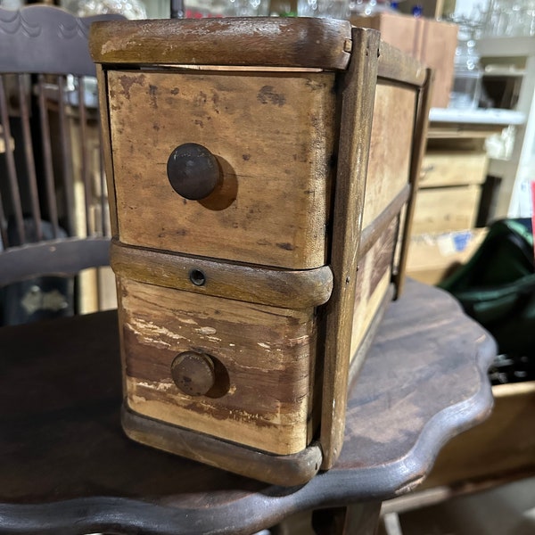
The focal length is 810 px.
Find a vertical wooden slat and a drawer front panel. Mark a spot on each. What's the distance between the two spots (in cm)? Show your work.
Vertical wooden slat: pixel (349, 231), depth ≈ 46.3 cm
Drawer front panel: pixel (242, 151), depth ≈ 45.4 cm
Difference in the image plane ≈ 7.5 cm
Depth difference = 46.3 - 45.4 = 0.9 cm
Distance = √(difference in the image plane² + depth difference²) = √(7.5² + 0.9²) = 7.6 cm
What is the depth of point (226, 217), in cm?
46.7
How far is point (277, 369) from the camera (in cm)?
48.3
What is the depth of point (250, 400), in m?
0.50
